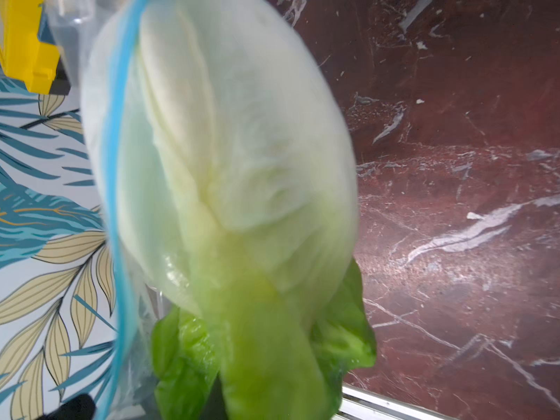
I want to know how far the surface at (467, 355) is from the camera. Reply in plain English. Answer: Seen from the camera, the surface at (467, 355) lies at a depth of 24.2 cm.
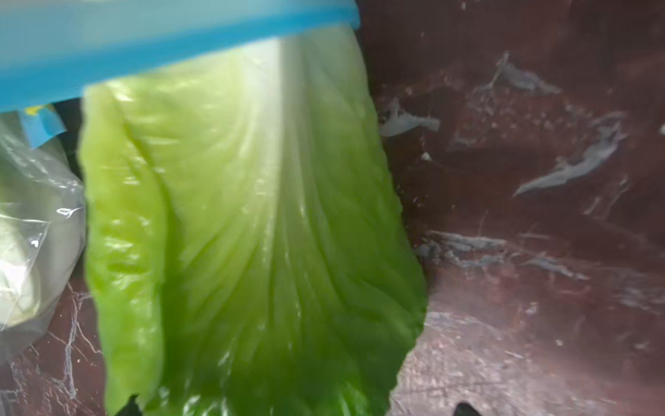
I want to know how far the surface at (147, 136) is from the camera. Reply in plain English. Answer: Seen from the camera, the surface at (147, 136) lies at a depth of 10.2 cm.
